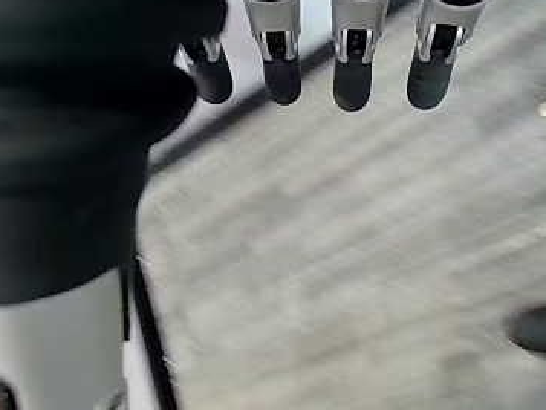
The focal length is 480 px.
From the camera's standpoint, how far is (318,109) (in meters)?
0.761

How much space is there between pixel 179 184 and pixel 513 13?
24.46 inches

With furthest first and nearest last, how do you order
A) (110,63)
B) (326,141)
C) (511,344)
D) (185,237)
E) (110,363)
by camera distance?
(185,237) > (326,141) > (511,344) > (110,363) > (110,63)

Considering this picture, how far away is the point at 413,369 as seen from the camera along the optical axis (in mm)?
666

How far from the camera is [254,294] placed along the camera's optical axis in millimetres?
830

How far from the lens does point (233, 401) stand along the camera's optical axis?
2.805 feet

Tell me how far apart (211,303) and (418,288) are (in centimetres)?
39.0

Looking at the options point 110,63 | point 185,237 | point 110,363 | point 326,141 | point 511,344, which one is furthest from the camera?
point 185,237

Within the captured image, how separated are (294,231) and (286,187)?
0.243ft

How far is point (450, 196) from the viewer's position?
644 mm

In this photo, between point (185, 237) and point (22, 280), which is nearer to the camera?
point (22, 280)

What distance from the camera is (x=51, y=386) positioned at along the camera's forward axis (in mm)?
73

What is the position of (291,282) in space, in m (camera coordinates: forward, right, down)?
(0.786, 0.030, 0.126)

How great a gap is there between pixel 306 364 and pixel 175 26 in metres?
0.758

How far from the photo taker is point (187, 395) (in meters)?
0.921

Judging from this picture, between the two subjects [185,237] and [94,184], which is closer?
[94,184]

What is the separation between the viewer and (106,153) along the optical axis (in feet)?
0.210

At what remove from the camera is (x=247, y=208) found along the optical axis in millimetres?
841

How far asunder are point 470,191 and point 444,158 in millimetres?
58

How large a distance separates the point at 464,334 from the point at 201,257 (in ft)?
1.575

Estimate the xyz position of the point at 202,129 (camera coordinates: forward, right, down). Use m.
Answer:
(0.896, -0.126, -0.137)

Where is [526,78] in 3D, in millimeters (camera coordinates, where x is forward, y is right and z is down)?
(596, 323, -161)
